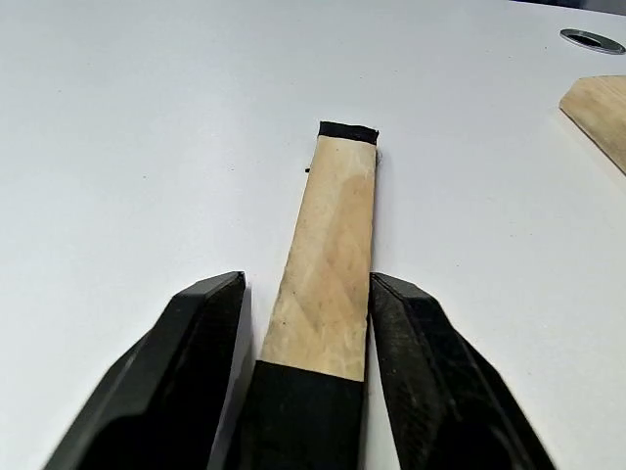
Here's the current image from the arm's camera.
Pixel column 329, row 153 is further than pixel column 342, row 415 by how much? Give it in centimeters. Just the number. -> 5.2
I'd like to know the distance between pixel column 119, row 279 and the short crossbar @ column 333, row 225. Give it in centimeters. Just the number. -> 7.6
Checking: how far is pixel column 495, row 262 from my camera right now? Give it in centimeters. Just the number. -> 11.5
From this vantage point, how far off is pixel column 51, row 322? Give it in centimeters. Just the number. -> 9.3
Quick one: depth of the short crossbar @ column 333, row 225? Give it in centimeters. Just the number. -> 10.4
